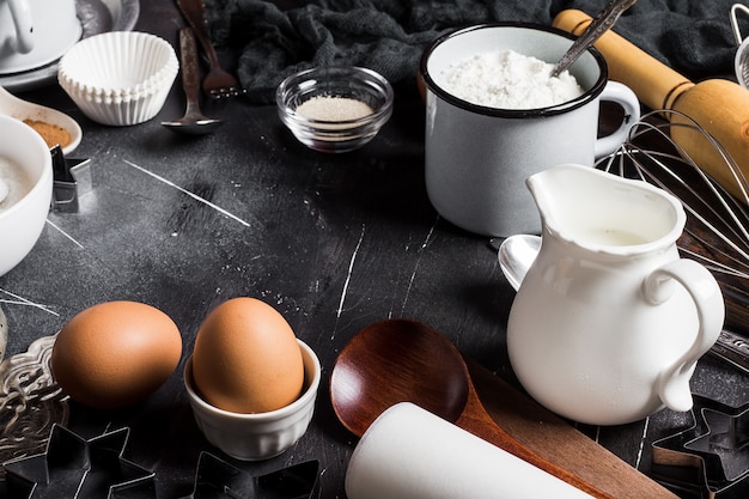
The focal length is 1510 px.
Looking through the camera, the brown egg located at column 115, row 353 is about 666 mm away.
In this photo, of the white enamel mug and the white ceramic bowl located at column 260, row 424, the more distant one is the white enamel mug.
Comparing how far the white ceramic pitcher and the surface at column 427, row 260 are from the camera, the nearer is the white ceramic pitcher.
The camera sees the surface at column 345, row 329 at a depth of 740 mm.
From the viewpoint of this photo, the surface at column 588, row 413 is 672 mm away.
